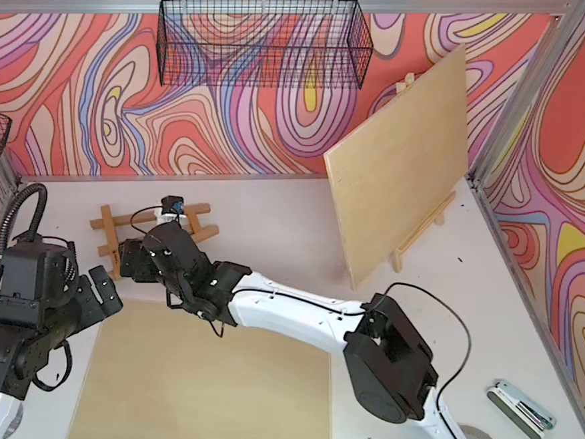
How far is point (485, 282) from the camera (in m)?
1.031
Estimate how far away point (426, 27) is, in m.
0.982
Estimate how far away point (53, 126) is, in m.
1.147
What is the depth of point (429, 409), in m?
0.578
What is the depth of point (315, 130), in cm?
117.0
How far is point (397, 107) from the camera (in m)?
0.859
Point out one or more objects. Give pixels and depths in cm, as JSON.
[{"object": "metal stapler", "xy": [521, 409], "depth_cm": 84.1}]
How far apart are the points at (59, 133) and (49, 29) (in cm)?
25.9
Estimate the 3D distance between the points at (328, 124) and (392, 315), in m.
0.685
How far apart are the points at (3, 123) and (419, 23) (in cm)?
82.0
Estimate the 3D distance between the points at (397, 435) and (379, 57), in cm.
73.4
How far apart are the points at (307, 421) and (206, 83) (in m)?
0.713
